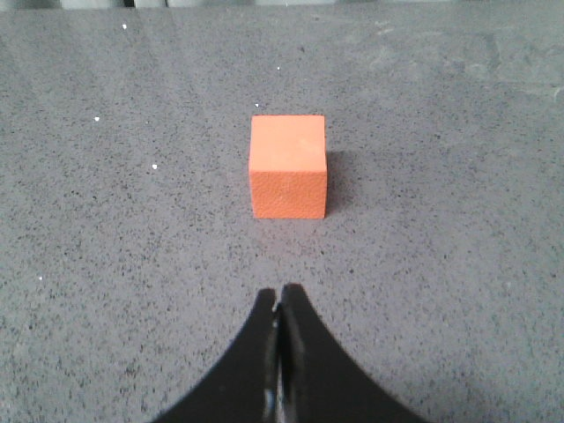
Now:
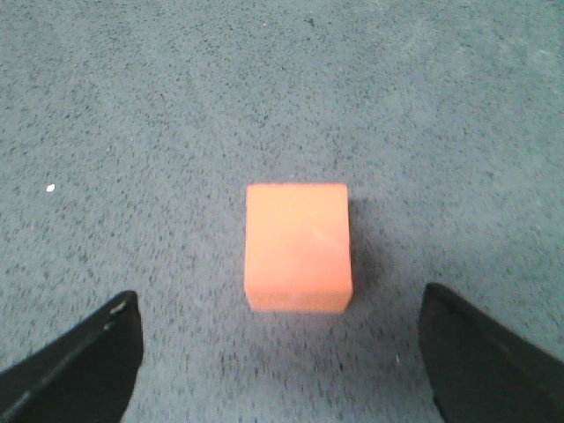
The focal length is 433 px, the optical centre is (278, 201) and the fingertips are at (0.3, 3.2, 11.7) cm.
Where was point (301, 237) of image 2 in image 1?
[290, 142]
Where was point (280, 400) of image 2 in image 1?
[274, 273]
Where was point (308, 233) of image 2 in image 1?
[296, 140]
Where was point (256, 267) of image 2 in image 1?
[256, 158]
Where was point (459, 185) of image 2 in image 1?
[414, 142]
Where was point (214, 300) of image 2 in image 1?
[224, 212]
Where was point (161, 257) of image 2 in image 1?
[184, 186]
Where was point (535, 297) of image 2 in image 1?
[473, 209]
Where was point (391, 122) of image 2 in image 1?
[362, 106]
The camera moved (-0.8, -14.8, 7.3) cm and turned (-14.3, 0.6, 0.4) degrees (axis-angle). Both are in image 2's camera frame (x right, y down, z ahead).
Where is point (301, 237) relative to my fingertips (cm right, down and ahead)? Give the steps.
In image 1: (290, 142)
Lens distortion: small
With the camera's turn undone = (290, 142) rotated by (14.3, -0.6, -0.4) degrees = (285, 25)
Parallax in y = 25 − 237 = -212 px
Pixels from centre = 25 − 201 = -176 px
Depth = (focal length × move down − pixels from centre × move ahead) / parallax = (433 × (-14.8) − (-176) × 7.3) / (-212) = (-6408.4 − (-1284.8)) / (-212) = -5123.6 / (-212) = 24.2 cm
Right of the camera = (x − centre x) × depth / focal length = (301 − 278) × 24.2 / 433 = 1.3 cm
Down from the camera = (y − centre y) × depth / focal length = (237 − 201) × 24.2 / 433 = 2.0 cm
Offset = (right, down, depth) − fingertips = (1.3, 2.0, 24.2) − (0.3, 3.2, 11.7) = (1.0, -1.2, 12.5) cm
Between the fingers? no
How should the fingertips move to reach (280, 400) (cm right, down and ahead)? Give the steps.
In image 1: (274, 273)
Lens distortion: small
With the camera's turn undone = (274, 273) rotated by (14.3, -0.6, -0.4) degrees = (270, 164)
Parallax in y = 164 − 400 = -236 px
Pixels from centre = 164 − 201 = -37 px
Depth = (focal length × move down − pixels from centre × move ahead) / parallax = (433 × (-14.8) − (-37) × 7.3) / (-236) = (-6408.4 − (-270.1)) / (-236) = -6138.3 / (-236) = 26.0 cm
Right of the camera = (x − centre x) × depth / focal length = (280 − 278) × 26.0 / 433 = 0.1 cm
Down from the camera = (y − centre y) × depth / focal length = (400 − 201) × 26.0 / 433 = 11.9 cm
Offset = (right, down, depth) − fingertips = (0.1, 11.9, 26.0) − (0.3, 3.2, 11.7) = (-0.2, 8.7, 14.3) cm
Between the fingers? no
